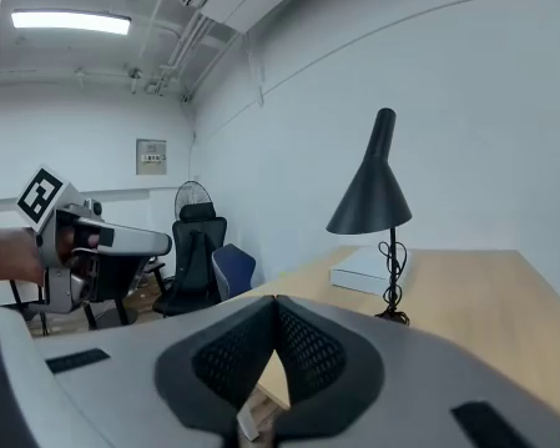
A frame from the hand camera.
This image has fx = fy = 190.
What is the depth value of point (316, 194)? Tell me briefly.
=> It's roughly 1.33 m from the lens.
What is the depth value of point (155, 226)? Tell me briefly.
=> It's roughly 2.48 m from the lens.
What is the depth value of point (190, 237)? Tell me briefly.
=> It's roughly 1.46 m from the lens.
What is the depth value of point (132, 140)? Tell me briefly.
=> It's roughly 2.14 m from the lens.
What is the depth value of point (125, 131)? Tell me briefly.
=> It's roughly 2.04 m from the lens.
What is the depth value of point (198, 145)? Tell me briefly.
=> It's roughly 2.62 m from the lens.
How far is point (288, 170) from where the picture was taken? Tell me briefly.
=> Somewhere near 1.47 m.
